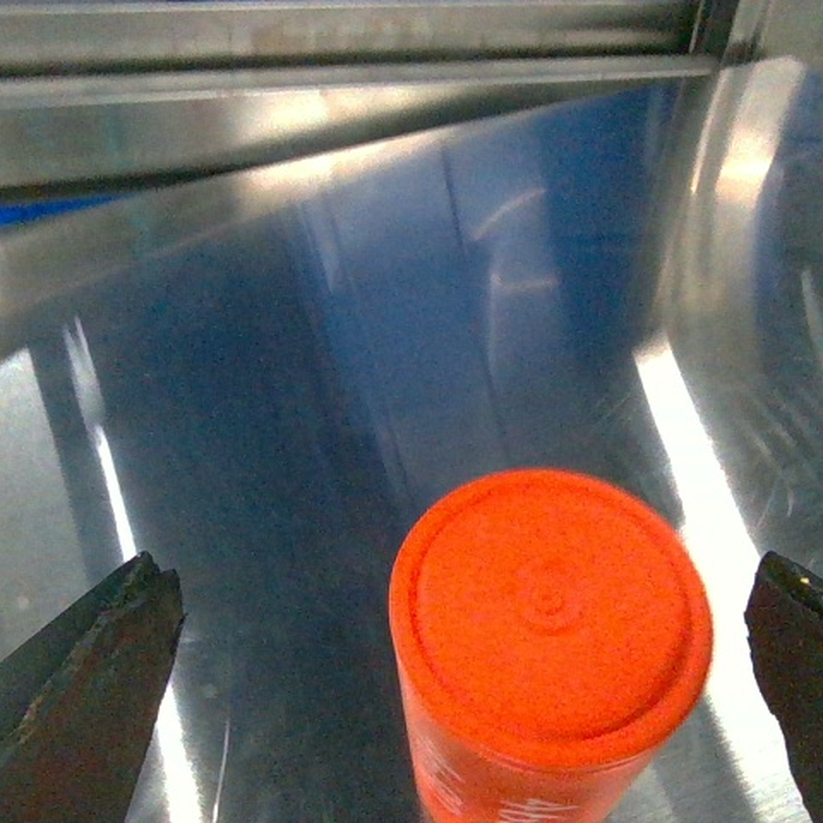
The lid width? (in millimeters)
44
Say the depth of the lid. (in millimeters)
94
